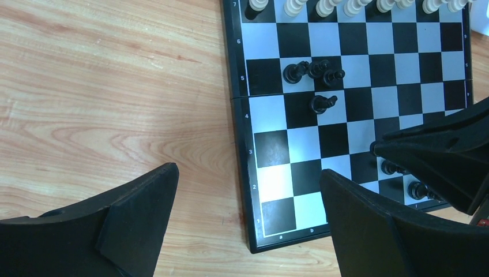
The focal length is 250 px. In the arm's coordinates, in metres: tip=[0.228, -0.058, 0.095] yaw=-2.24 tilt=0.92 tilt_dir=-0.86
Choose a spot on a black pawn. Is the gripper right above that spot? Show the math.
Black pawn: pixel (321, 103)
Where the gripper would land: (226, 162)
Offset right in the picture ≈ 0.081 m
Offset up in the picture ≈ 0.055 m
Picture right, in the arm's axes = (cos(yaw), sin(yaw)) = (cos(-2.24), sin(-2.24)) = (-0.620, -0.784)
Picture up, in the arm's axes = (-sin(yaw), cos(yaw)) = (0.784, -0.620)
Move = offset right × picture right + offset up × picture up = 0.081 × (-0.620, -0.784) + 0.055 × (0.784, -0.620) = (-0.007, -0.098) m
New position = tip + move = (0.228, -0.058) + (-0.007, -0.098) = (0.221, -0.156) m
Length of the move = √((-0.007)² + (-0.098)²) = 0.098 m
Lined up (within 0.02 m)? 0.098 ≥ 0.02, so no
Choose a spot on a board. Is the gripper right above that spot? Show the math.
Board: pixel (399, 50)
Where the gripper would land: (226, 162)
Offset right in the picture ≈ 0.175 m
Offset up in the picture ≈ 0.118 m
Picture right, in the arm's axes = (cos(yaw), sin(yaw)) = (cos(-2.24), sin(-2.24)) = (-0.620, -0.784)
Picture up, in the arm's axes = (-sin(yaw), cos(yaw)) = (0.784, -0.620)
Move = offset right × picture right + offset up × picture up = 0.175 × (-0.620, -0.784) + 0.118 × (0.784, -0.620) = (-0.016, -0.210) m
New position = tip + move = (0.228, -0.058) + (-0.016, -0.210) = (0.212, -0.268) m
Length of the move = √((-0.016)² + (-0.210)²) = 0.211 m
Lined up (within 0.02 m)? 0.211 ≥ 0.02, so no
